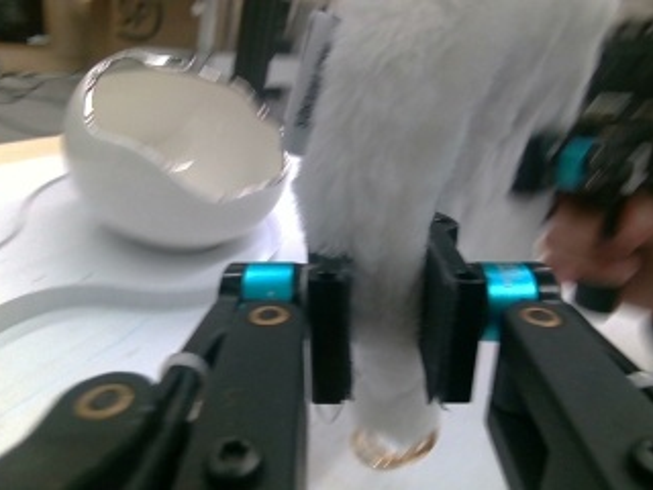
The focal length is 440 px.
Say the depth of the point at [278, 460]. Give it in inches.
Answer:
1.8 in
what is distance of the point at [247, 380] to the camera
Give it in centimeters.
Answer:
5.8 cm
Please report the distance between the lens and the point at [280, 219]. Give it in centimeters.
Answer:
40.4 cm
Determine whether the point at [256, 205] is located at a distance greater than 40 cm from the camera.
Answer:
No
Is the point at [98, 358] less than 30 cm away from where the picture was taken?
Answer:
Yes
